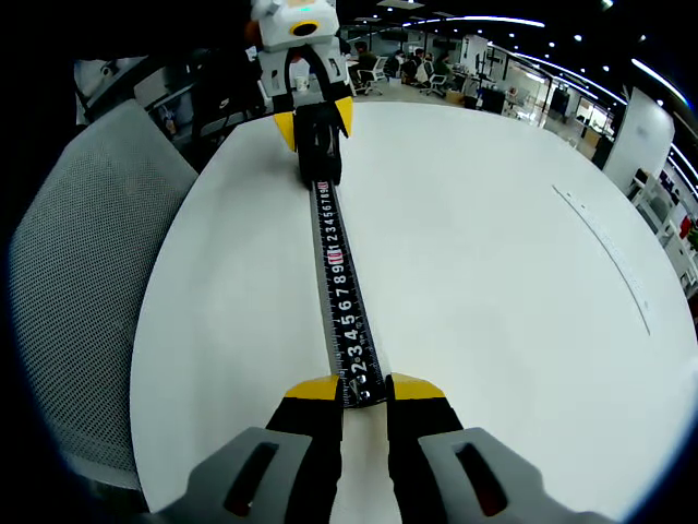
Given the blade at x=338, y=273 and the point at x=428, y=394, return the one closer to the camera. the point at x=428, y=394
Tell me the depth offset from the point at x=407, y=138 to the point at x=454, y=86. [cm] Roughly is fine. about 278 centimetres
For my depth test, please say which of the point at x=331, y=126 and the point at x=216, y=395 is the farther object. the point at x=331, y=126
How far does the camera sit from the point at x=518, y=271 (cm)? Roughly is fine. about 17 centimetres
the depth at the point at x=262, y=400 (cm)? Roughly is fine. about 12 centimetres
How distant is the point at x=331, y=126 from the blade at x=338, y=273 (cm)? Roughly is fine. about 15 centimetres
